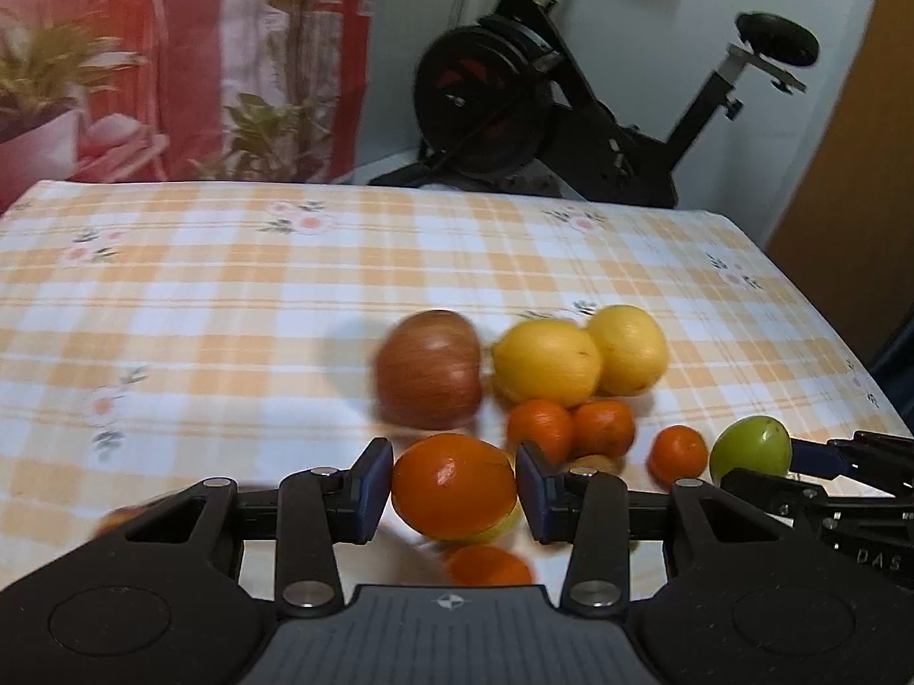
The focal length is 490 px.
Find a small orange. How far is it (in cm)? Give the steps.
Location: (453, 486)
Opposite edges: (446, 433), (460, 539)
Size in the image = √((460 - 446)² + (539 - 433)²) = 107 px
Physical size ≈ 3.4 cm
Distance from the camera = focal length · physical size / size in the image = 490 · 3.4 / 107 = 15.6 cm
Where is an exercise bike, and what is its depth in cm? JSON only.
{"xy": [489, 115], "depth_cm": 127.5}
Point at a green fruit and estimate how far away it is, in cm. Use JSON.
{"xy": [757, 441], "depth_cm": 20.8}
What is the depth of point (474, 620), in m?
0.056
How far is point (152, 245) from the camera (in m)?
0.344
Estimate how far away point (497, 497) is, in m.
0.145
